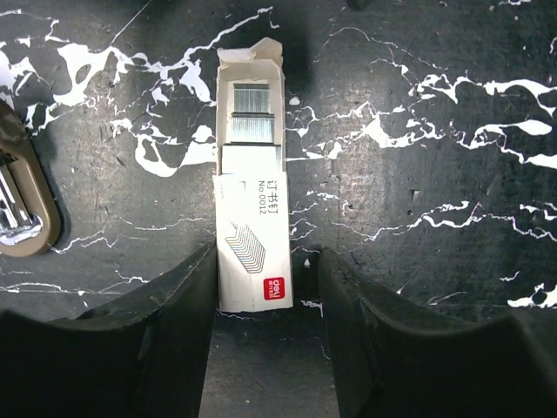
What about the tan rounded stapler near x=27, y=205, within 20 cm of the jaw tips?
Yes.

